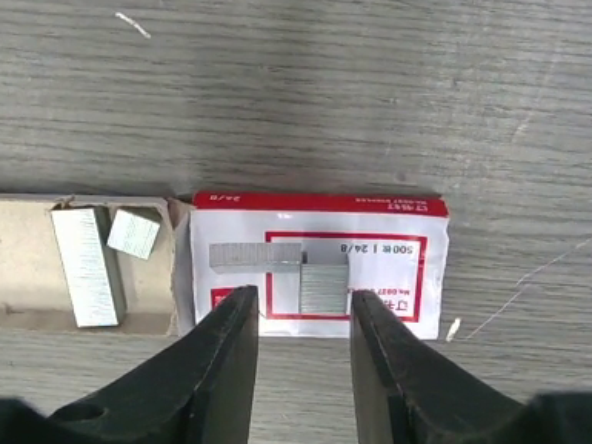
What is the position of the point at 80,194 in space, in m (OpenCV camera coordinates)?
(-0.059, -0.008, 0.169)

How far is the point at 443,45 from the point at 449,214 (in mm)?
46

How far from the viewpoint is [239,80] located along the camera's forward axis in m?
0.156

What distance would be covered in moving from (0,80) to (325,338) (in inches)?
4.53

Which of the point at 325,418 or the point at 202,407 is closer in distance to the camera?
the point at 202,407

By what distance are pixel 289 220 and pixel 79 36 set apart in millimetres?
70

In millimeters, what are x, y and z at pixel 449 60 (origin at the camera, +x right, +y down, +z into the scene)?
(39, -41, 153)

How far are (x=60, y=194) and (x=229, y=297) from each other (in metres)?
0.063

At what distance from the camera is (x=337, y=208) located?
6.22 inches

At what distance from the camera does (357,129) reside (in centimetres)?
16.0

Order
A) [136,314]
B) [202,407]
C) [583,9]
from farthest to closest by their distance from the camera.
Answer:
1. [136,314]
2. [583,9]
3. [202,407]

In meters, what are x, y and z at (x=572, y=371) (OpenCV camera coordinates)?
(0.087, 0.047, 0.187)

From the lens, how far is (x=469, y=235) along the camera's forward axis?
17.1 cm

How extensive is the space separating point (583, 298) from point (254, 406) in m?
0.107

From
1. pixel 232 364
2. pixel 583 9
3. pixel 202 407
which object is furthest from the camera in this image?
pixel 583 9

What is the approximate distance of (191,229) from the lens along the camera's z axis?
0.159 m

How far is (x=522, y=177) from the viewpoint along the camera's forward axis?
0.164m

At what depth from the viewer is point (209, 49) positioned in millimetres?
153

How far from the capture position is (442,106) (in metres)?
0.157

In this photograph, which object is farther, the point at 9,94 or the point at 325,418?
the point at 325,418

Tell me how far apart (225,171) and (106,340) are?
0.067m

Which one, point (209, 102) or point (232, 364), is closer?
point (232, 364)

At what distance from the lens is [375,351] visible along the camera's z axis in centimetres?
10.1
